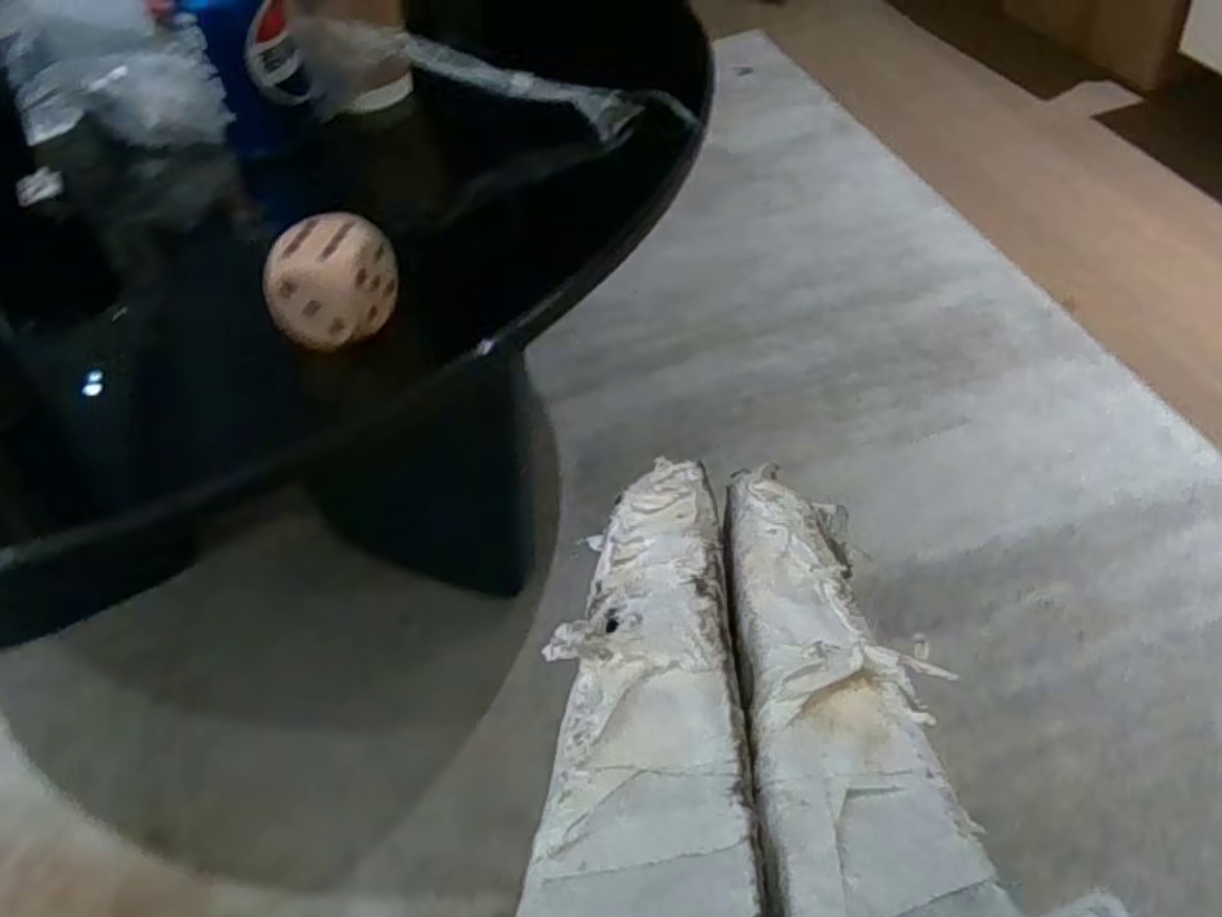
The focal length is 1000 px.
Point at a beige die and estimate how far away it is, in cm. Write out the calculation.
Pixel: (328, 268)
Edges: (268, 305), (393, 255)
Size in pixels = √((393 - 268)² + (305 - 255)²) = 135 px
Actual size ≈ 6.8 cm
Distance = focal length × actual size / size in pixels = 1000 × 6.8 / 135 = 50.4 cm
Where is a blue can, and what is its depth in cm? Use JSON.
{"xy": [252, 51], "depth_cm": 61.6}
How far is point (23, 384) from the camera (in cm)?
53.0
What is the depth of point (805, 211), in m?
1.348
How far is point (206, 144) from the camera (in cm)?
69.1
